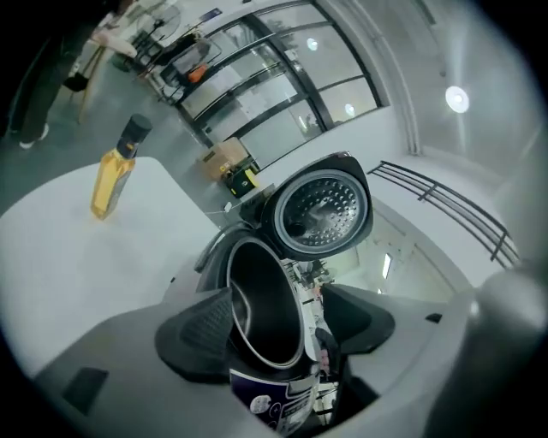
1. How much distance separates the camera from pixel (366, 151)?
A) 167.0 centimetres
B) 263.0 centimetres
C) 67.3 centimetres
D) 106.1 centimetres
B
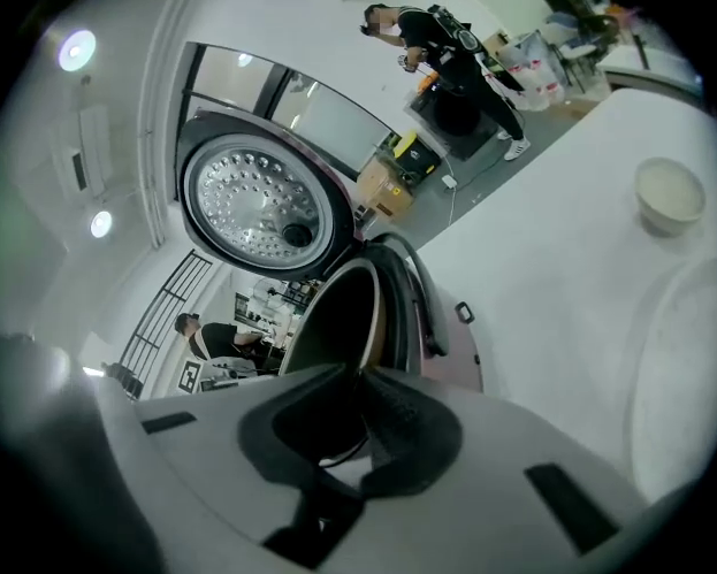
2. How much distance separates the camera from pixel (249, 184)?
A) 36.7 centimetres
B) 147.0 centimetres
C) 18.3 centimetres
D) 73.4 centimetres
C
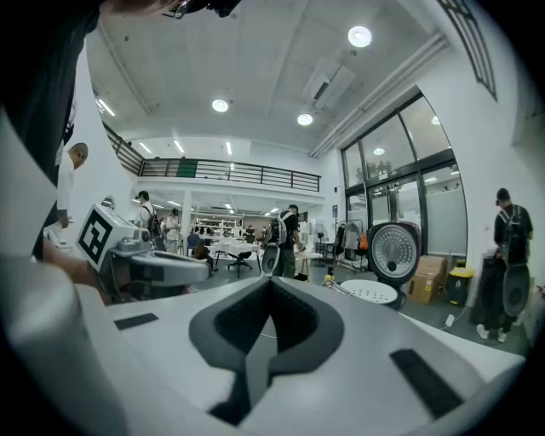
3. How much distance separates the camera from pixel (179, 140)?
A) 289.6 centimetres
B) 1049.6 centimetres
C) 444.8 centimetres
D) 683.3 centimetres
C
